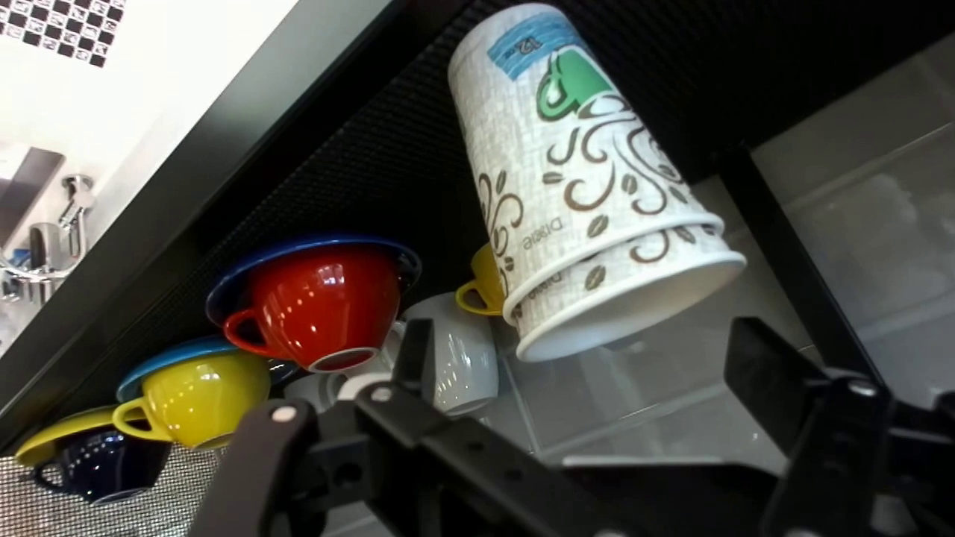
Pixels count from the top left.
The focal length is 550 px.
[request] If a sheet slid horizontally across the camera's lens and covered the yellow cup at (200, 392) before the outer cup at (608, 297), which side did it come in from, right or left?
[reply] left
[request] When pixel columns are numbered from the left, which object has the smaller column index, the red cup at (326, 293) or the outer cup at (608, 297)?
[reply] the red cup
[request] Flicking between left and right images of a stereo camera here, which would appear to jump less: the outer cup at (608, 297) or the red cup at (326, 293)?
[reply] the red cup
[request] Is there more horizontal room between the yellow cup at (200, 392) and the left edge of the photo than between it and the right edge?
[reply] no
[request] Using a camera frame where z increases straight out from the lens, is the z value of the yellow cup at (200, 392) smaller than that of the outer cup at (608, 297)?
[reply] no
